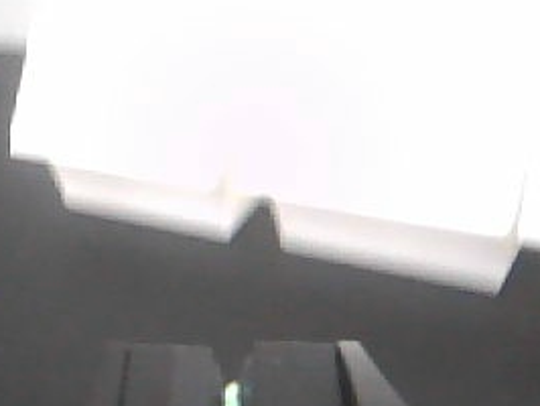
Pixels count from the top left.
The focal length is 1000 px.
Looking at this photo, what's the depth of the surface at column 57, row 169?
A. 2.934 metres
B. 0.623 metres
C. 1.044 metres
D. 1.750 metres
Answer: B
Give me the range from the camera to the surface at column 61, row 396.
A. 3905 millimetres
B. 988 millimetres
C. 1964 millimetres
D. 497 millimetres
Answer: D
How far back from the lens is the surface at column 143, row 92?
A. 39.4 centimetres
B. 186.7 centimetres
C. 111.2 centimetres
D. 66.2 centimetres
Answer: D
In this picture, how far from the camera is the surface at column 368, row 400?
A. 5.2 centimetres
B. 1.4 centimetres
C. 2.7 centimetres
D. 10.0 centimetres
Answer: D
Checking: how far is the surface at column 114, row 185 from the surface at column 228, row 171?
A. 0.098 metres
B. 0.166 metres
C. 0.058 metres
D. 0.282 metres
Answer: A
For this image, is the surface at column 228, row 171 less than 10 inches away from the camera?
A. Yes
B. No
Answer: B
